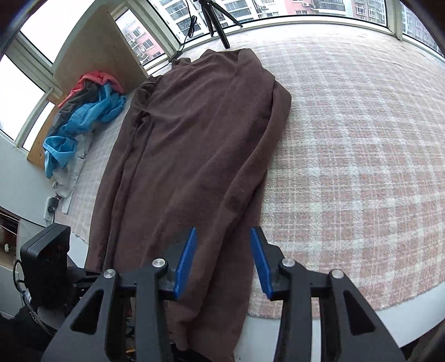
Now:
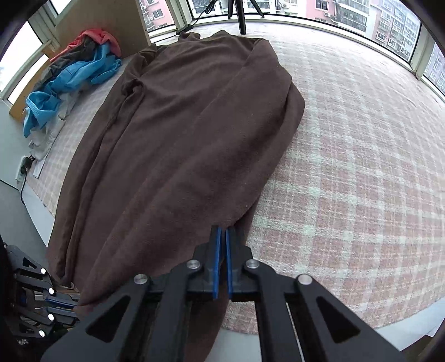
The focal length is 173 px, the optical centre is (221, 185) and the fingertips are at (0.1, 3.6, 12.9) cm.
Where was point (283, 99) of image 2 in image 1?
[269, 98]
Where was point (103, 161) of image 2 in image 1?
[127, 185]
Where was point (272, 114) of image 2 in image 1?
[262, 113]
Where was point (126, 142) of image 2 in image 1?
[145, 165]
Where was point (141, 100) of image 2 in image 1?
[151, 128]
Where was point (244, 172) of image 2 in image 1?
[246, 168]
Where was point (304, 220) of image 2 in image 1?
[309, 199]
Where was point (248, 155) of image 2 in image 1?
[247, 153]
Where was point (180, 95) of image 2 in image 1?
[184, 116]
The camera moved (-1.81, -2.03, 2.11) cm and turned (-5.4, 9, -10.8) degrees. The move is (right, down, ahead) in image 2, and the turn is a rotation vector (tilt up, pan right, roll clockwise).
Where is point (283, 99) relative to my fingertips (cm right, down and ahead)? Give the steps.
Match in image 1: (269, 98)
Lens distortion: noticeable, but triangulation still works here
Corrected for the turn = (269, 98) rotated by (5.4, -9, 10.8) degrees = (259, 89)
Parallax in x = 259 − 283 = -24 px
Pixels from centre = 259 − 221 = 38 px
Depth = (focal length × move right − pixels from centre × move ahead) ÷ parallax = (173 × (-1.81) − 38 × 2.11) ÷ (-24) = (-313.13 − 80.18) ÷ (-24) = -393.31 ÷ (-24) = 16.4 cm
Right of the camera ≈ 6.8 cm
Down from the camera ≈ -9.4 cm
From the fingertips = (right, down, depth) − fingertips = (6.8, -9.4, 16.4) − (0.1, 3.6, 12.9) = (6.7, -13.0, 3.5) cm
If I closed now, would that point be between the fingertips? no
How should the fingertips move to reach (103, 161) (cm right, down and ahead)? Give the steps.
Match in image 1: (127, 185)
Lens distortion: too large to triangulate
Depth ≈ 19.9 cm
Right of the camera ≈ -16.5 cm
Down from the camera ≈ -3.4 cm
From the fingertips = (right, down, depth) − fingertips = (-16.5, -3.4, 19.9) − (0.1, 3.6, 12.9) = (-16.6, -7.0, 7.0) cm
If I closed now, would that point be between the fingertips? no
